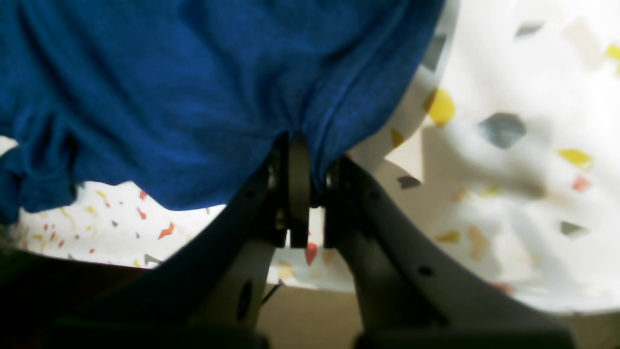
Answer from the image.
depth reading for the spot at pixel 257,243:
0.078 metres
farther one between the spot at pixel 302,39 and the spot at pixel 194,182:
the spot at pixel 194,182
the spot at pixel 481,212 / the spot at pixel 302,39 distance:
0.104 metres
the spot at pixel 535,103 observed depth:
0.093 metres
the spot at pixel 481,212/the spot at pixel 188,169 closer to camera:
the spot at pixel 481,212
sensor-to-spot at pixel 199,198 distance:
0.159 metres
